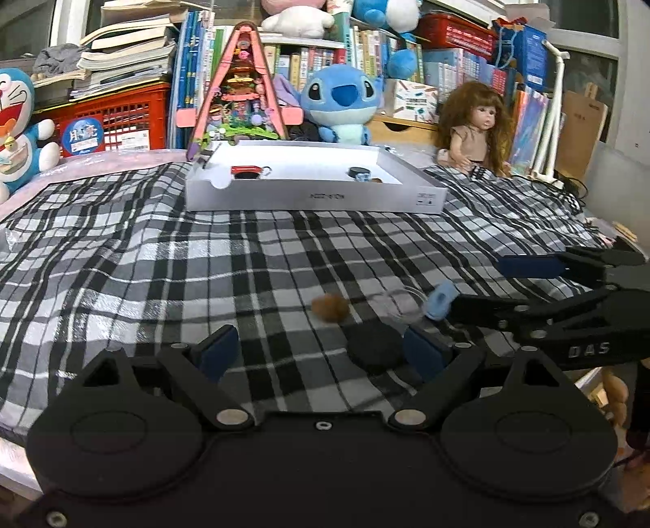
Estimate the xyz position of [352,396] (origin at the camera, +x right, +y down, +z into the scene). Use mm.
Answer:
(14, 70, 139)

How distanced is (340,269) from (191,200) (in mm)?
165

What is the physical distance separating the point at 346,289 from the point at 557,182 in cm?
87.5

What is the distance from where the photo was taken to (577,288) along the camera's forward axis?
0.233 m

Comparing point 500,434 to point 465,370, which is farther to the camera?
point 465,370

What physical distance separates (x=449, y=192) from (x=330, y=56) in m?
0.401

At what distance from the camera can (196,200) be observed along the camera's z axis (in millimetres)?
280

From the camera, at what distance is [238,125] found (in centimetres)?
47.3

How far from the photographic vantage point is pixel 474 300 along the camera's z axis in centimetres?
17.0

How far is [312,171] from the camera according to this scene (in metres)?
0.437

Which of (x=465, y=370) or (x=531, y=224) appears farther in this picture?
(x=531, y=224)

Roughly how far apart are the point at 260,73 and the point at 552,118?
83.5 centimetres

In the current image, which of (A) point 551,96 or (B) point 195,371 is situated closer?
(B) point 195,371

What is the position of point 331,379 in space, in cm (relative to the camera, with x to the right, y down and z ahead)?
(0.4, 6.3, 14.6)

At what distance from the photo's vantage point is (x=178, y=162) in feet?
1.343

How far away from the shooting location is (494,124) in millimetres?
569

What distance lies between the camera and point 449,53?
0.600 meters
